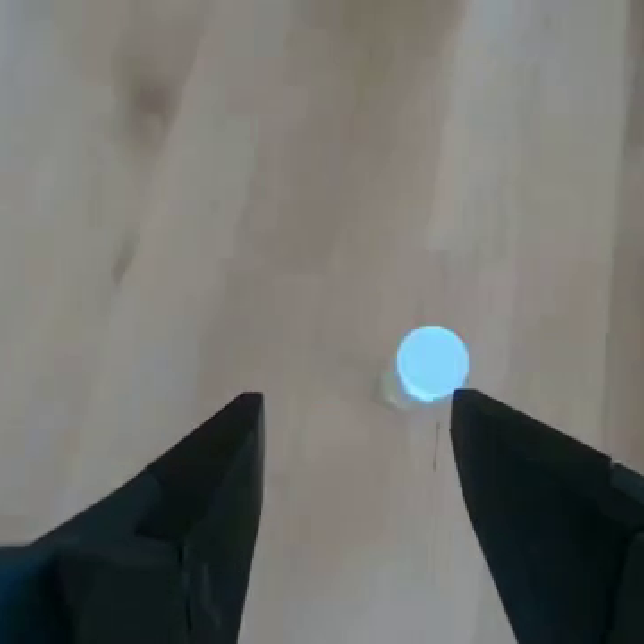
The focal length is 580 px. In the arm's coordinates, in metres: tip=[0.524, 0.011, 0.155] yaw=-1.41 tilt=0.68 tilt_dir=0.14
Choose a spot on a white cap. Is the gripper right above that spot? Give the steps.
White cap: pixel (432, 358)
Spot straight below the gripper: (326, 469)
Gap right in the image ≈ 0.036 m
Gap up in the image ≈ 0.037 m
Image right, in the arm's axes = (cos(yaw), sin(yaw)) = (cos(-1.41), sin(-1.41)) = (0.160, -0.987)
Image up, in the arm's axes = (-sin(yaw), cos(yaw)) = (0.987, 0.160)
Move = gap right × image right + gap up × image up = 0.036 × (0.160, -0.987) + 0.037 × (0.987, 0.160) = (0.042, -0.030) m
Goal = tip + move = (0.524, 0.011) + (0.042, -0.030) = (0.566, -0.019) m
Distance to move = √(0.042² + (-0.030)²) = 0.052 m
Lined up (within 0.02 m)? 0.052 ≥ 0.02, so no
